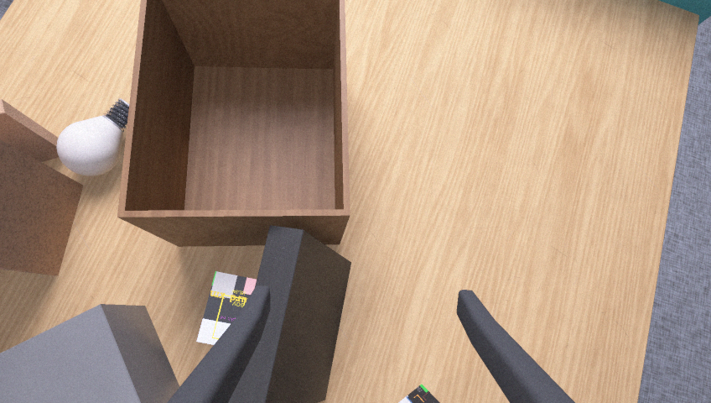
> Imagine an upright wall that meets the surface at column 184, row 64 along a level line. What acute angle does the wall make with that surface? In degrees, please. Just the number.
0
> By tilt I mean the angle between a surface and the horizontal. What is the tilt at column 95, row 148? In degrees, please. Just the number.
40
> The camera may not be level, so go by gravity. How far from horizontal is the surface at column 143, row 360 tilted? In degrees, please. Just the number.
90
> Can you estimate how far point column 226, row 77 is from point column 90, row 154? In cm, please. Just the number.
16.6
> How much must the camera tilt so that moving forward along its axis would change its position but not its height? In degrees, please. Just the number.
75
